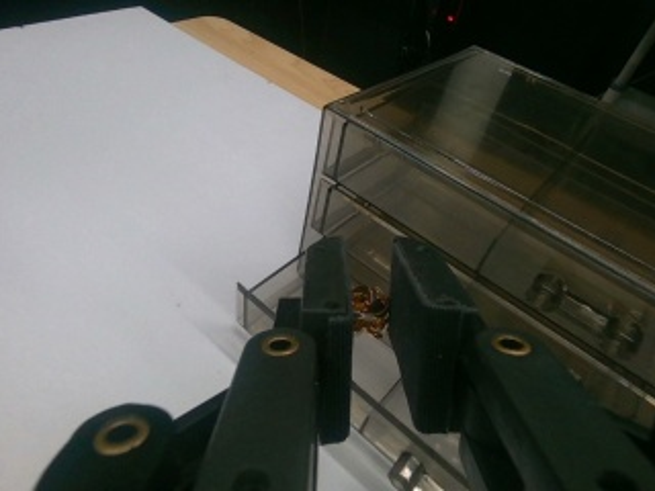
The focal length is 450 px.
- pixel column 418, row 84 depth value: 20.8 cm.
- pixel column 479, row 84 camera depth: 22.5 cm.
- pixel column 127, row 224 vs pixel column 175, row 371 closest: Pixel column 175, row 371.
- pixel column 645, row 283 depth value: 13.2 cm.
